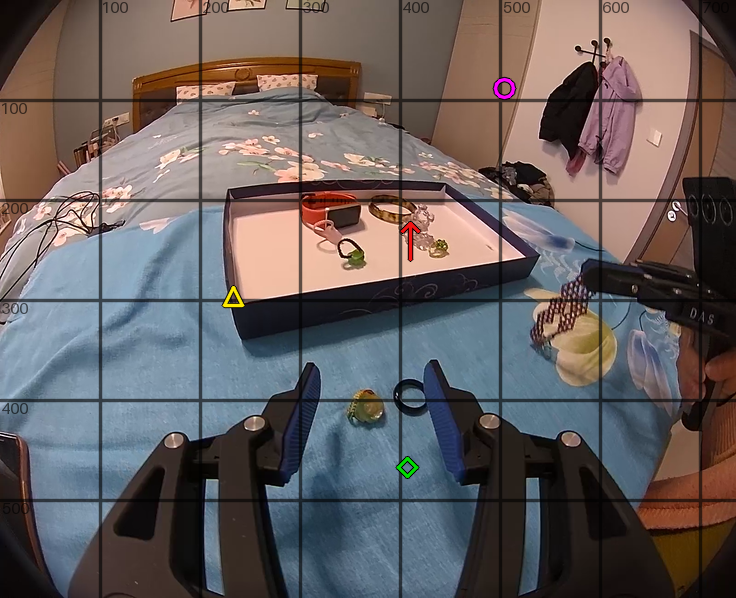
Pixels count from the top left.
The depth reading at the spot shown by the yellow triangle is 16.9 centimetres.
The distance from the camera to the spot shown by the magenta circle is 151.7 centimetres.
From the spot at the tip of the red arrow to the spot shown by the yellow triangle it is 19.9 centimetres.
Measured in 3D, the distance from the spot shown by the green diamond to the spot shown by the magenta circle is 236.8 centimetres.
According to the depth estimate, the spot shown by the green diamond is 12.7 centimetres from the camera.
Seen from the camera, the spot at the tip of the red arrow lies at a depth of 29.6 centimetres.
